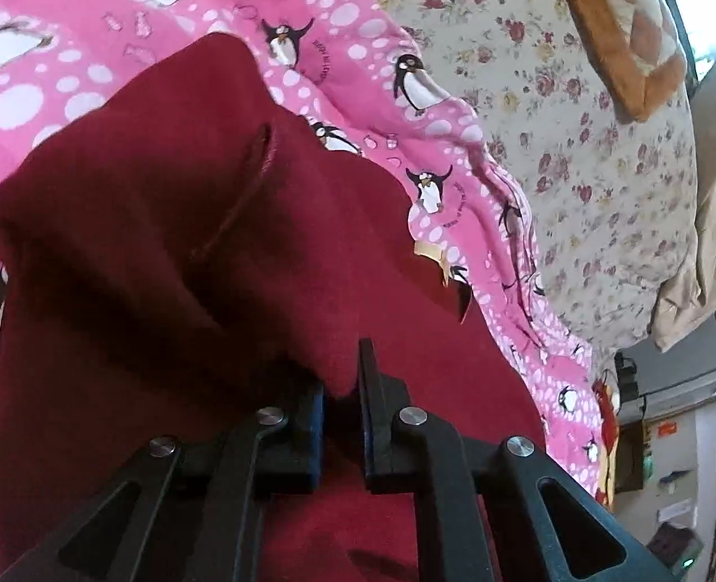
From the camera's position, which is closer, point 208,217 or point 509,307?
point 208,217

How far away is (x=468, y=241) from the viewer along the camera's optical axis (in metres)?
0.36

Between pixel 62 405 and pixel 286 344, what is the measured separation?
0.220 ft

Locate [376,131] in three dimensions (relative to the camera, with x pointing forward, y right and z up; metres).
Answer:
(0.284, 0.017, 0.140)

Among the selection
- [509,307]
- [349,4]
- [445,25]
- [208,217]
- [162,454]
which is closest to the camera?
[162,454]

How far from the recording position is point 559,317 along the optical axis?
531 millimetres

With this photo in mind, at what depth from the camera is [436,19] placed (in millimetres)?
244

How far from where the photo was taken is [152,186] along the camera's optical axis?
8.4 centimetres

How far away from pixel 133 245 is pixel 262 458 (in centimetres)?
6.2

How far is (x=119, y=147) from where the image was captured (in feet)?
0.25

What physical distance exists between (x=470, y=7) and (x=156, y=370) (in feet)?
1.22

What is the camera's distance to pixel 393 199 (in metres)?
0.24

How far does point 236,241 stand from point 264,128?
56mm

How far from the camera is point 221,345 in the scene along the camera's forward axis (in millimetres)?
95

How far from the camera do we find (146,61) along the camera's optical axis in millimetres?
124

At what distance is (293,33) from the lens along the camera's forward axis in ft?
0.71

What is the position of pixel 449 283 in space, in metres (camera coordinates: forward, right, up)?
(0.298, 0.079, 0.006)

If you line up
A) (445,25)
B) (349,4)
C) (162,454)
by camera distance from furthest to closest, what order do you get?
(445,25), (349,4), (162,454)

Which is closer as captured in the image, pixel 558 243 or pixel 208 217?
pixel 208 217

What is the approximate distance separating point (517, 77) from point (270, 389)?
379mm

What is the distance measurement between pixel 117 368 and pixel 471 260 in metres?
0.34

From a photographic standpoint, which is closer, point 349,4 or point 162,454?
point 162,454

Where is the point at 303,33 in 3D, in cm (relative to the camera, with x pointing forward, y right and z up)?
(21.7, -4.1, 20.1)
